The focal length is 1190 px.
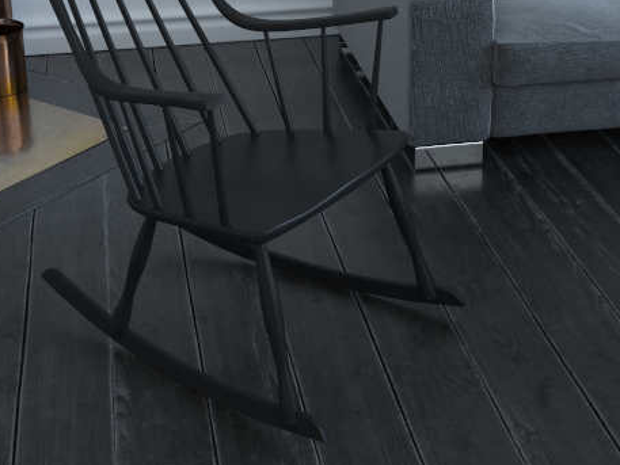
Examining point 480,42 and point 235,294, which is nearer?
point 235,294

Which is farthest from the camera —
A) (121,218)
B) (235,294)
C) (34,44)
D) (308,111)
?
(34,44)

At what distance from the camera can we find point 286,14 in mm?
4079

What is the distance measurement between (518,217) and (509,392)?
70cm

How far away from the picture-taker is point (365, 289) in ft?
8.65

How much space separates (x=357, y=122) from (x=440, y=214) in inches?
23.7

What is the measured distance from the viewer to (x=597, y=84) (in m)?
3.13

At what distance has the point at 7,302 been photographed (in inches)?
104

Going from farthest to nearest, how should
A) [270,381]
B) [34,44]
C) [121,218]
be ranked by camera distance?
1. [34,44]
2. [121,218]
3. [270,381]

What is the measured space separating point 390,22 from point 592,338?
1088 millimetres

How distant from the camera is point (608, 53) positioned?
3.06m

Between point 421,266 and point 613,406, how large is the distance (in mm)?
473

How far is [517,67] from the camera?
3.03 meters

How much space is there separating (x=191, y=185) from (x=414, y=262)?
0.50 metres

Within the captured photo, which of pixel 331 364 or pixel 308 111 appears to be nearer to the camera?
pixel 331 364

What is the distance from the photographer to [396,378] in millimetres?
2378

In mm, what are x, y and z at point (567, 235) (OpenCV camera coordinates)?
(609, 6, 2858)

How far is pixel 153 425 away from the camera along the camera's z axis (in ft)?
7.45

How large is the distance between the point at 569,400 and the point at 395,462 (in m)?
0.37

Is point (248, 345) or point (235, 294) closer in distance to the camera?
point (248, 345)

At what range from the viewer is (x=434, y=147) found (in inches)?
124

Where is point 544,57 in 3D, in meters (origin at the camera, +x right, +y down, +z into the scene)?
(0.60, -0.44, 3.03)

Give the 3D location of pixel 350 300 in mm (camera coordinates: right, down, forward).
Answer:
(88, 140, 2624)
